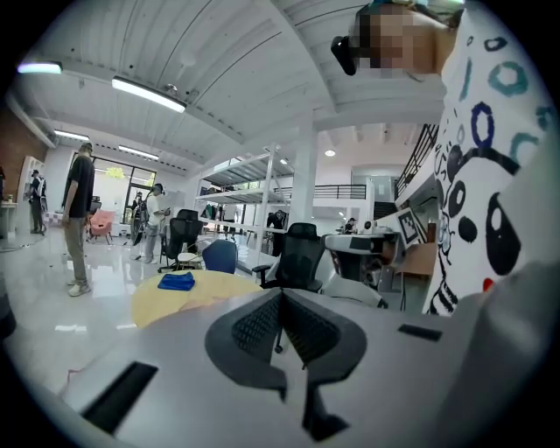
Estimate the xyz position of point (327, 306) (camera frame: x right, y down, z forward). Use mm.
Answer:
(29, 51, 70)

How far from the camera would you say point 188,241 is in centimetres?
185.1

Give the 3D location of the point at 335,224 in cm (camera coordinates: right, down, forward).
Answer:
(270.9, 5.1, 609.5)

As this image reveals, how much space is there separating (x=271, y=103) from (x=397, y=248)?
247.9cm

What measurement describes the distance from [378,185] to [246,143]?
5.911m

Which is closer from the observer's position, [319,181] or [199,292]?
[199,292]

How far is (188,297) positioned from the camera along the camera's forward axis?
437mm

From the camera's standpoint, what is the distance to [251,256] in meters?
1.715

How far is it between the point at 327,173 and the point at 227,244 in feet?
20.484

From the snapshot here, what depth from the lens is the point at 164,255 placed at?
5.725 ft

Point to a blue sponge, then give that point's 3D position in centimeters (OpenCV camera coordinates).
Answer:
[178,281], at (-46.9, 26.9, 49.5)

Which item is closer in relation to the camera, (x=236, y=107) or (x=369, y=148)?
(x=236, y=107)

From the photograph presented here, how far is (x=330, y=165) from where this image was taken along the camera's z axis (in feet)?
19.794

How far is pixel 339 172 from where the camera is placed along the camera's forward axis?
5.903m

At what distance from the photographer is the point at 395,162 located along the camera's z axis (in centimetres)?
409.5

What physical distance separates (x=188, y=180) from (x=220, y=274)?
5.596 meters

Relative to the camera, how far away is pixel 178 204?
173.72 inches

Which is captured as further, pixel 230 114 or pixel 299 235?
pixel 230 114
